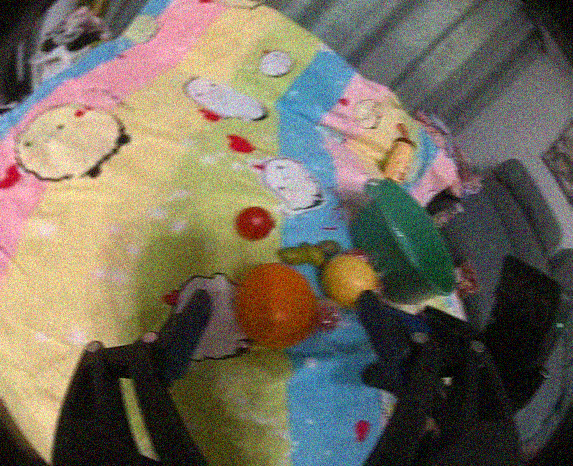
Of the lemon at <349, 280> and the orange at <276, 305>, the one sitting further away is the lemon.
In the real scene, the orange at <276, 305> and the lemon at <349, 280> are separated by 3.5 in, point to point.
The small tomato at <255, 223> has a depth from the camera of 7.8 in.
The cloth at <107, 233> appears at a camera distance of 5.1 in.
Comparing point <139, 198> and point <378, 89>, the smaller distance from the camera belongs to point <139, 198>.
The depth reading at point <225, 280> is 6.8 in.
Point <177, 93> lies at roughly 10.4 in from the camera.
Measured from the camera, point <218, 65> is 14.1 in away.
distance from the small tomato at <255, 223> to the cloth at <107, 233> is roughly 5.1 in
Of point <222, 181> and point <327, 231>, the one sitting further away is point <327, 231>.
